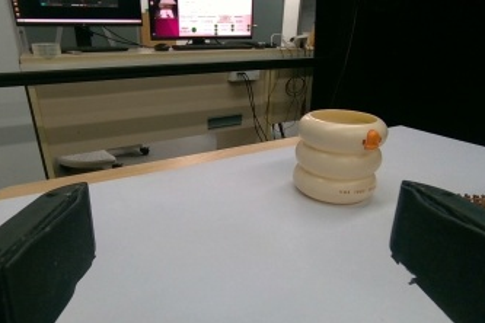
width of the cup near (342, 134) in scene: 10 cm
